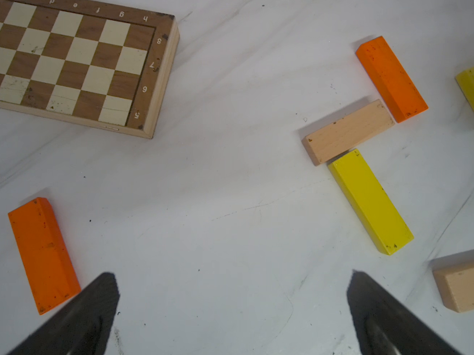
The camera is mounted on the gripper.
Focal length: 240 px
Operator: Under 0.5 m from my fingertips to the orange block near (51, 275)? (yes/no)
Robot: Yes.
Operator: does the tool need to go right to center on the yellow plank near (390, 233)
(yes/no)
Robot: Yes.
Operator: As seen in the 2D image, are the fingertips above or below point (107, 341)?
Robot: The fingertips appear above point (107, 341) in the 2D image.
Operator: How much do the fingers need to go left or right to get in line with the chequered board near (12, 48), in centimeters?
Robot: That's 22 cm left.
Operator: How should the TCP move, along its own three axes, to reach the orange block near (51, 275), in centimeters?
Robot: Shift 16 cm left, 9 cm down and 8 cm forward.
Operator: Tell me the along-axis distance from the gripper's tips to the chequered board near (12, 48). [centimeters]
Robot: Estimated 20 cm.
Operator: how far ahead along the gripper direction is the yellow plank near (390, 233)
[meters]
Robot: 0.10 m.
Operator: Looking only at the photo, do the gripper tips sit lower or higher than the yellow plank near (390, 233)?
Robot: In the photo, the gripper tips appear lower than the yellow plank near (390, 233).
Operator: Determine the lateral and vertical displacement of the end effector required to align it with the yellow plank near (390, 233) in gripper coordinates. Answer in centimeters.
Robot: The alignment correction needed for the yellow plank near (390, 233) in the gripper's own frame is 14 cm right and 7 cm down.
